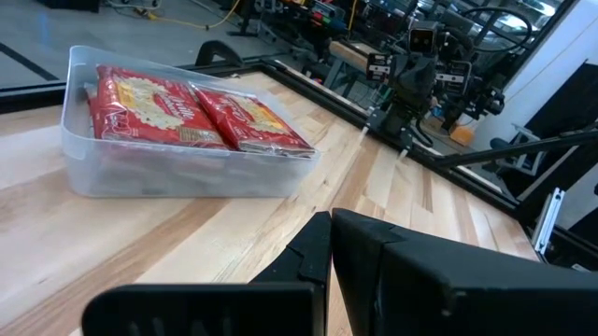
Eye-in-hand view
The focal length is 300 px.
Find the depth of pixel x=434, y=90. I need it in cm. Return JSON.
Answer: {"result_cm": 57.4}
Please identify which of pixel x=359, y=275 and pixel x=165, y=266 is nearest the camera. Return JSON.
Answer: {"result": "pixel x=359, y=275"}
Going by depth from the camera, is pixel x=103, y=67 the nearer one relative to pixel x=139, y=120? Return JSON.
Answer: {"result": false}
